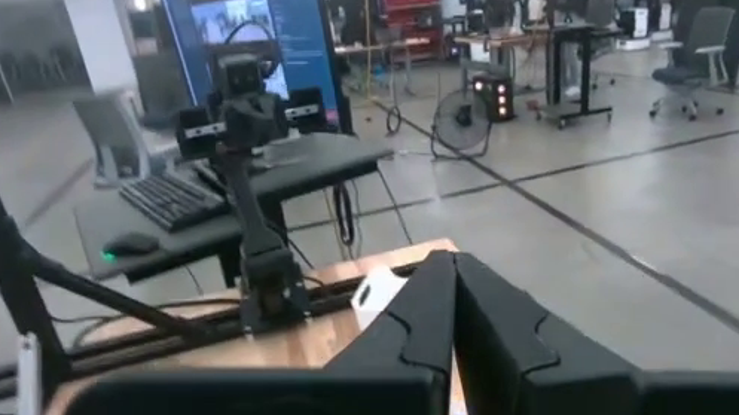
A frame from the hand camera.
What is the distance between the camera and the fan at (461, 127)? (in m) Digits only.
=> 4.50
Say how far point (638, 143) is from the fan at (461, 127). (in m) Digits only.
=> 1.60
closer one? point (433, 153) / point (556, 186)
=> point (556, 186)
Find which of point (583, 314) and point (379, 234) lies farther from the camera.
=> point (379, 234)
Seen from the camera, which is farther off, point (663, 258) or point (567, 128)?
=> point (567, 128)
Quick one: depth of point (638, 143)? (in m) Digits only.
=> 4.17
